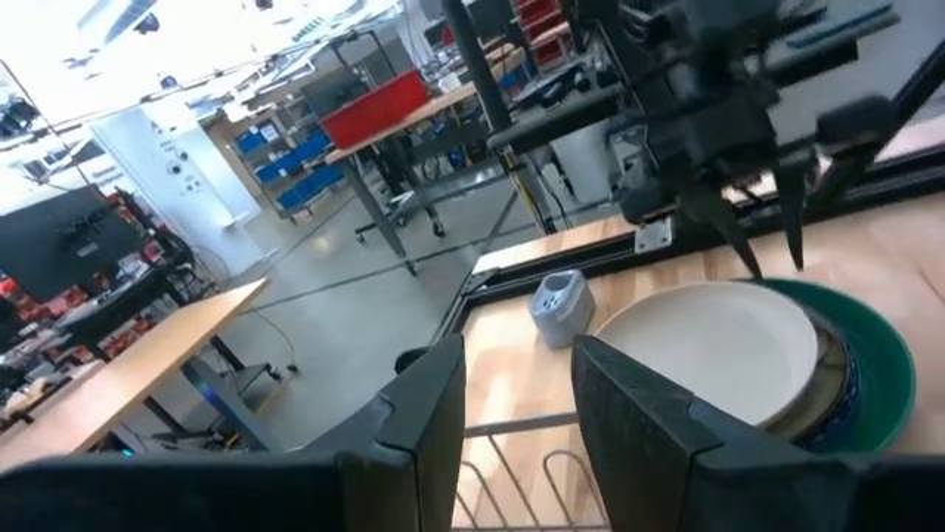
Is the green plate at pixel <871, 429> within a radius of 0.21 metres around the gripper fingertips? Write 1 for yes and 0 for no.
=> 0
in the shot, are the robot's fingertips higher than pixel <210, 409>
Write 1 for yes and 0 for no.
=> 1.
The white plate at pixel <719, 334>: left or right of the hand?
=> Right, that's it.
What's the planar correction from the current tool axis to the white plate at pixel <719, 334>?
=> Shift 208 millimetres right and 145 millimetres down.
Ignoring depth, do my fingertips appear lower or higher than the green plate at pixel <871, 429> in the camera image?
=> In the camera image, the fingertips appear higher than the green plate at pixel <871, 429>.
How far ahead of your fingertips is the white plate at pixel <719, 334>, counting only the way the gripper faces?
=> About 288 millimetres along the axis.
